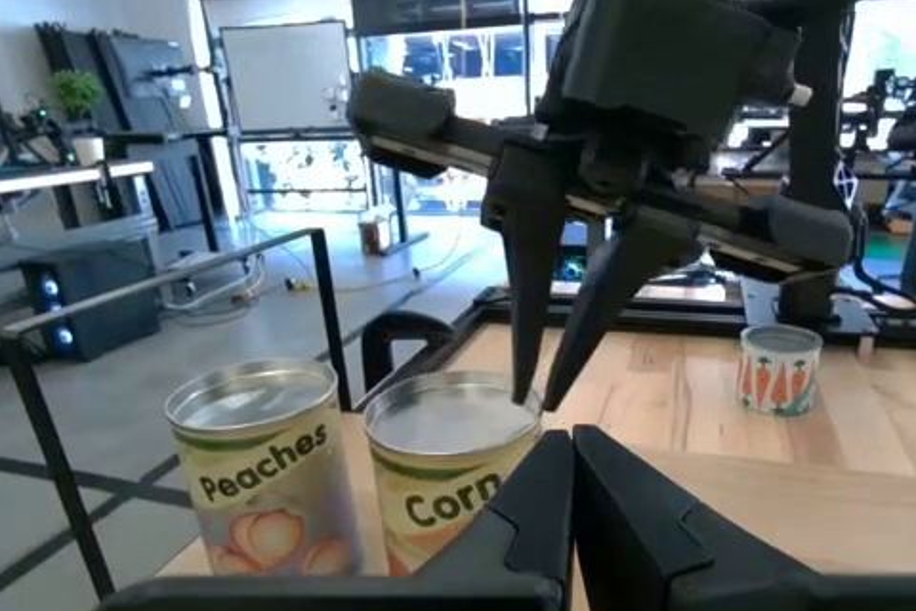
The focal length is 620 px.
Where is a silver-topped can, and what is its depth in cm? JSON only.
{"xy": [250, 415], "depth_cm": 24.7}
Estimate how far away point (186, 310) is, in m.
3.370
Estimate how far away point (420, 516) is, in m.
0.218
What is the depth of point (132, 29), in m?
4.215
